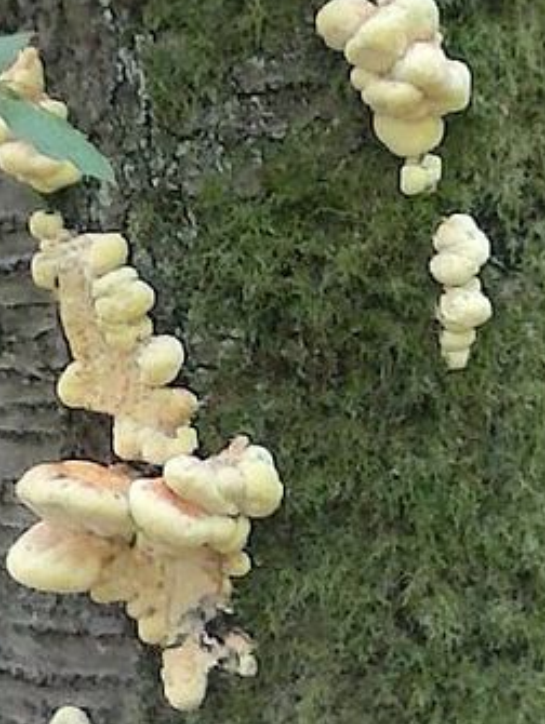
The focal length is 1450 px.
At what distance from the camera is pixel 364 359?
127cm

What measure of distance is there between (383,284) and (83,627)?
423 millimetres

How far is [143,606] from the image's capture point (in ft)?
4.29

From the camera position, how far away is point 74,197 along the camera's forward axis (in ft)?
4.17

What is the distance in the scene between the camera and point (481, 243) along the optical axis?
126cm

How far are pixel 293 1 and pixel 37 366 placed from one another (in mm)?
405

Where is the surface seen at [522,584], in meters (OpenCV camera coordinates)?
(0.23, 0.20, 1.33)

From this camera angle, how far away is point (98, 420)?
1306 mm

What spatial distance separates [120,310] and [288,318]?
0.48 feet

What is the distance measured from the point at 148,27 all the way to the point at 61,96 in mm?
99

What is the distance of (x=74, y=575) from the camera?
127 cm

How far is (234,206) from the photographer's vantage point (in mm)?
1246

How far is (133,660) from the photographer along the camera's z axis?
1.34m

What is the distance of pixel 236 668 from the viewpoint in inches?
51.4

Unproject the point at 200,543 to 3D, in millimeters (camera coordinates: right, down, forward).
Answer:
(-61, 151, 1236)

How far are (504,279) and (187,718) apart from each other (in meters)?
0.49

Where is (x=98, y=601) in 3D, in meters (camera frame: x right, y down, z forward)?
(-0.16, 0.21, 1.33)

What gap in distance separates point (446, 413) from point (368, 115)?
0.27 meters
